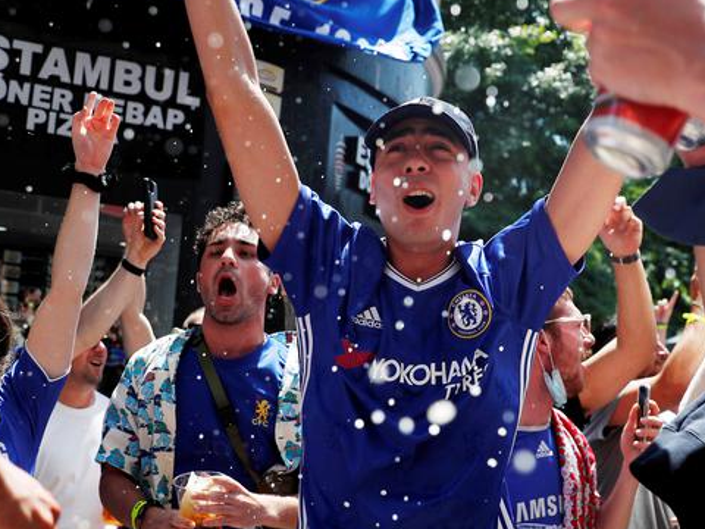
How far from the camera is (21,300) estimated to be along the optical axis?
12455 mm

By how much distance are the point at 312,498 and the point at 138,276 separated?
2665 millimetres

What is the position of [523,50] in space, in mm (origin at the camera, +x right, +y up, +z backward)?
(3191, 3978, -22191)

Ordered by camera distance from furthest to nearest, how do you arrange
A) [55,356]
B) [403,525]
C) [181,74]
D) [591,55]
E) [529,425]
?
[181,74], [529,425], [55,356], [403,525], [591,55]

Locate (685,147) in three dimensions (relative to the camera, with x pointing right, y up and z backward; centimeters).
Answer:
(50, 17, -176)

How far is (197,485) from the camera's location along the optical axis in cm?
398

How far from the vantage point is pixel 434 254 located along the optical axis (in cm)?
323

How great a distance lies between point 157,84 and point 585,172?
8111 millimetres

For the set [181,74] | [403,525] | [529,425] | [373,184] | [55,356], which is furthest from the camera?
[181,74]

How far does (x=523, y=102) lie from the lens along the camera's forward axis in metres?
22.1

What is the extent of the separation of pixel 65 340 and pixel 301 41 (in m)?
8.00

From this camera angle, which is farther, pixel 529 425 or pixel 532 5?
pixel 532 5

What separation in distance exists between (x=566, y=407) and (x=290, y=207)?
3142 millimetres

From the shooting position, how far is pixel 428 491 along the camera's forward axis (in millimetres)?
2894

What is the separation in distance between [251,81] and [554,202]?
0.85 meters

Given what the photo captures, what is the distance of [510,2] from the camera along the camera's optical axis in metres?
24.5

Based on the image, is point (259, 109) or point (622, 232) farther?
point (622, 232)

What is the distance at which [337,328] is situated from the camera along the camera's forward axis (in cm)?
307

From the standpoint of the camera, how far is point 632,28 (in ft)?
4.40

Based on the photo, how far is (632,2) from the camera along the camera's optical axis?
52.8 inches

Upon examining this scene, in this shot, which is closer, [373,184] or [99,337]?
[373,184]

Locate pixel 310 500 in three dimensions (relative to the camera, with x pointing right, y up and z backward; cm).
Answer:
(-11, -60, -300)

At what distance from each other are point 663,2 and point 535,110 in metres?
21.2
